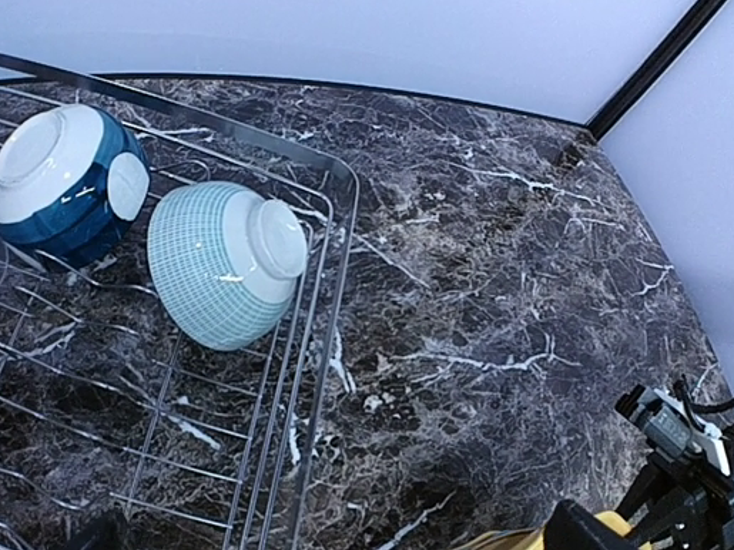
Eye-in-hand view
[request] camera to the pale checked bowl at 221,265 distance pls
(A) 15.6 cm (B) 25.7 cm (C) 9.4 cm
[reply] B
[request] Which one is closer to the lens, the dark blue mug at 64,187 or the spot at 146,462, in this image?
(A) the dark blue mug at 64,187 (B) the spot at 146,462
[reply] A
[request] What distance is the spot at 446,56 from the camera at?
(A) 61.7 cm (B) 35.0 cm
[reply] A
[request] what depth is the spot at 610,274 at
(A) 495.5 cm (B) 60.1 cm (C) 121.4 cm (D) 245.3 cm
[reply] B
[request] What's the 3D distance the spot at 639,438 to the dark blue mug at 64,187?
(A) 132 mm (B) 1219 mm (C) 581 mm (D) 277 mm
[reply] C
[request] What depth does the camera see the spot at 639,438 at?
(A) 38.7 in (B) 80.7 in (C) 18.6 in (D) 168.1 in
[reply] C
